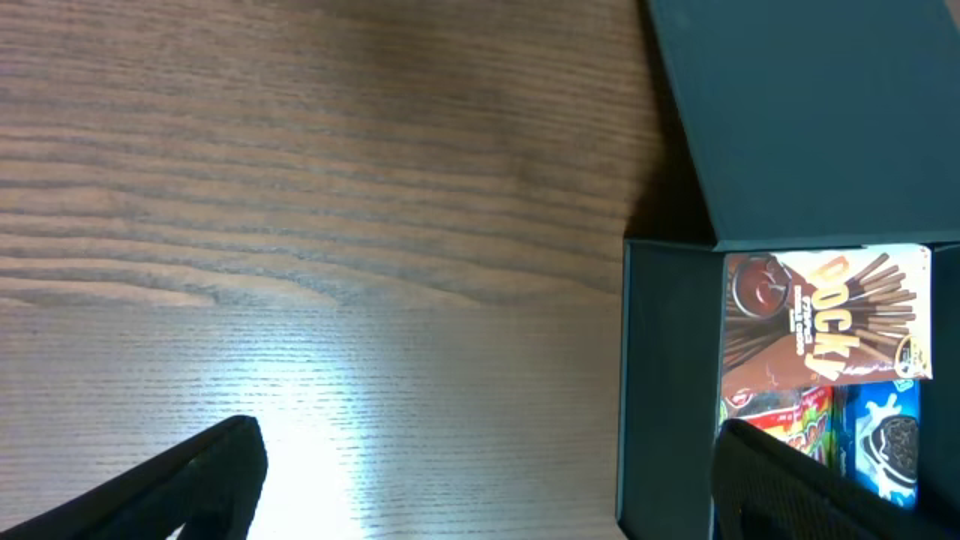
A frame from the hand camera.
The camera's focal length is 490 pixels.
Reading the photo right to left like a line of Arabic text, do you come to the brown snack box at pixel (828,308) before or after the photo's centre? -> before
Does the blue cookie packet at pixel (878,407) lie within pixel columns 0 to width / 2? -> no
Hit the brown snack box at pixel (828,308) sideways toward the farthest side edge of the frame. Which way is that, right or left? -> left
